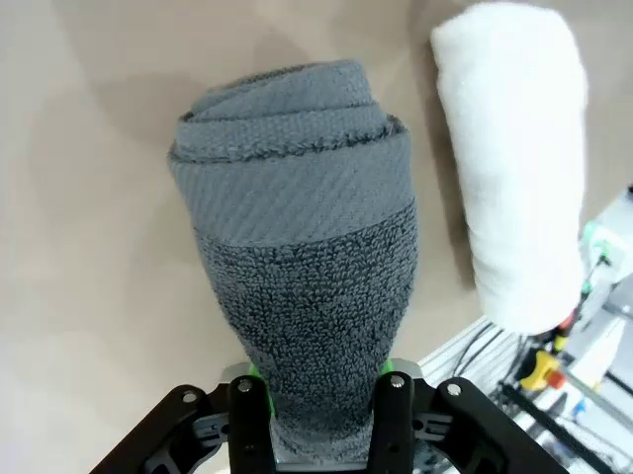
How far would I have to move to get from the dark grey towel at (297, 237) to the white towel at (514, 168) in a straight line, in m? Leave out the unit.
0.14
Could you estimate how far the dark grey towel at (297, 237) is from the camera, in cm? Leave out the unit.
9
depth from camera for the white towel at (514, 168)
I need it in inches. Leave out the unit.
7
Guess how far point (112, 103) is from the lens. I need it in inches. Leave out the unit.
5
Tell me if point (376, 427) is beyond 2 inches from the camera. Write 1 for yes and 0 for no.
1
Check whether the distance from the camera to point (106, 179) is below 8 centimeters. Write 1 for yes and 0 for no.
0
